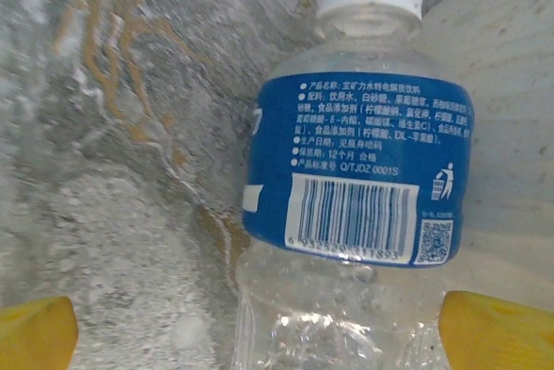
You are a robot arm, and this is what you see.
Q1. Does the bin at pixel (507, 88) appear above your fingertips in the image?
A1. Yes.

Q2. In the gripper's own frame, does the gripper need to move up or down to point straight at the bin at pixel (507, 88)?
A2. The gripper should go up.

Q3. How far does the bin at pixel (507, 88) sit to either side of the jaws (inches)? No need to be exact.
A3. 3 in right or so.

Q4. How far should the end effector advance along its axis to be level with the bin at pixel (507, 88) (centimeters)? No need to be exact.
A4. Something like 4 cm.

